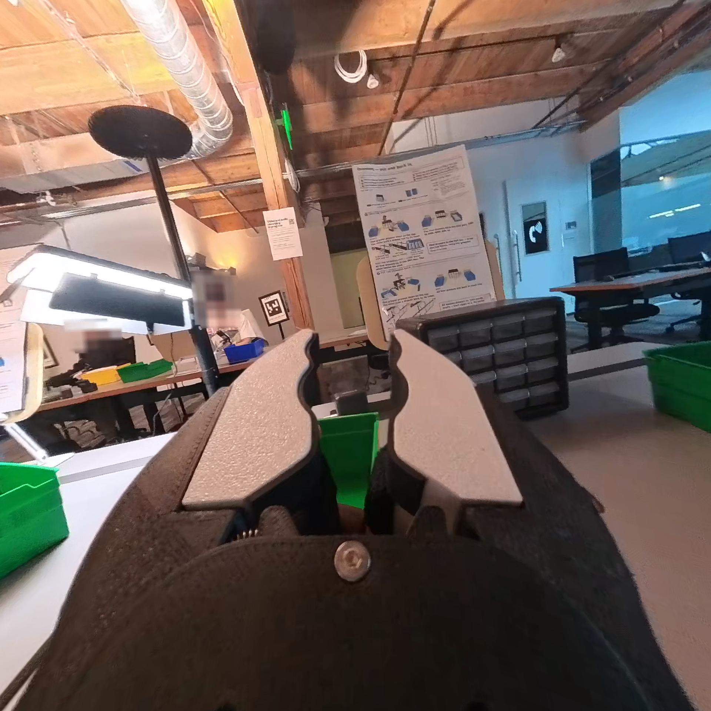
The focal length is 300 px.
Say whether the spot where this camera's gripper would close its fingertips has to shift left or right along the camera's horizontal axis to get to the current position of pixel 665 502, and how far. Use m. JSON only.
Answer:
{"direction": "right", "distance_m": 0.334}

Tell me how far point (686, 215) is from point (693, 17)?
2.285 m

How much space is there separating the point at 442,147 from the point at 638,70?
2492 mm

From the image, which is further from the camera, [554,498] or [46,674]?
[554,498]

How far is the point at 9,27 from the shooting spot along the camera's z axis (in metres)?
2.257

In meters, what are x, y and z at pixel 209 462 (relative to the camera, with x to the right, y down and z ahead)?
(-0.034, 0.025, 0.070)

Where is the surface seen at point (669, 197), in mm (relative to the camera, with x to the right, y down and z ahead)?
(4627, -2323, 4398)

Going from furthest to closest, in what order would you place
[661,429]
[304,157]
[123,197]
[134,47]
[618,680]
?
1. [304,157]
2. [123,197]
3. [134,47]
4. [661,429]
5. [618,680]

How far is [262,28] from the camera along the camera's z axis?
2.214 m

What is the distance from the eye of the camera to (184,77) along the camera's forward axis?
2004 mm

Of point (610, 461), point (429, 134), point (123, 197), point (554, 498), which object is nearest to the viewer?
point (554, 498)

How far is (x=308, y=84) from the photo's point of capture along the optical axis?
11.191ft

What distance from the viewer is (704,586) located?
23.6 cm

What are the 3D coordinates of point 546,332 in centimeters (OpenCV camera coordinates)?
(33.9, -4.1, 53.0)

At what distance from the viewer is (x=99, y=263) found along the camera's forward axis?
0.568m

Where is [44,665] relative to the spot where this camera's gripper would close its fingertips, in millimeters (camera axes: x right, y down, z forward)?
(-43, 54, -101)

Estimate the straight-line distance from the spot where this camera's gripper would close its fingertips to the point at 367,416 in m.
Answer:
0.322

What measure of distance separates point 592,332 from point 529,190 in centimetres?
356.3

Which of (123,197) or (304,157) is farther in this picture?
(304,157)

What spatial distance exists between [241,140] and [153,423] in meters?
3.477

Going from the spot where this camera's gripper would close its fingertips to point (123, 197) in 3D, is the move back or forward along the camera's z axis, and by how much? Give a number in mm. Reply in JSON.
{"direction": "forward", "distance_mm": 3988}

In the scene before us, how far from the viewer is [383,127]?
4.582 m

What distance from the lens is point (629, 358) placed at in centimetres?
77.0

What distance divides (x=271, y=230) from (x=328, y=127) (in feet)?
7.035

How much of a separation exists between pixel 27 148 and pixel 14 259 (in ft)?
10.776

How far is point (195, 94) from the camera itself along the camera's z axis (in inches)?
85.78

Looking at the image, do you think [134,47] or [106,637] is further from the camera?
[134,47]
